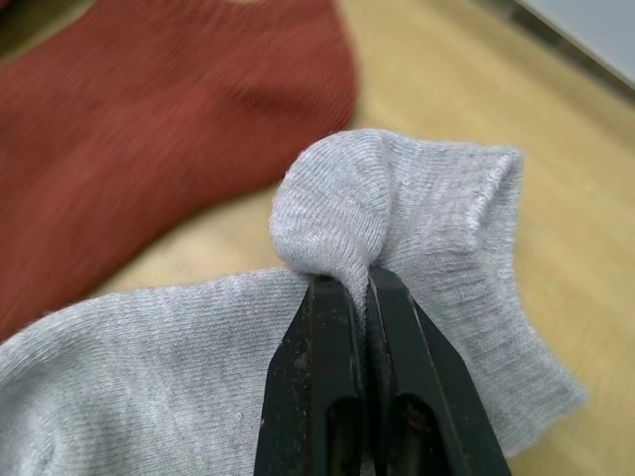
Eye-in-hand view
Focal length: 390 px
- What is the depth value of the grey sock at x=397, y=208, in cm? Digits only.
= 10.7
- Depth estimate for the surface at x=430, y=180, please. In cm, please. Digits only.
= 10.7
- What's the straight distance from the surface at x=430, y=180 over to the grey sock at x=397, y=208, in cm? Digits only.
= 1.2
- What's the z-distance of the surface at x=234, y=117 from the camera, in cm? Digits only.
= 13.3
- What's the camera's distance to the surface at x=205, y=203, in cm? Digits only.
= 12.4
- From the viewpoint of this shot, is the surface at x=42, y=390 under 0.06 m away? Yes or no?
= no
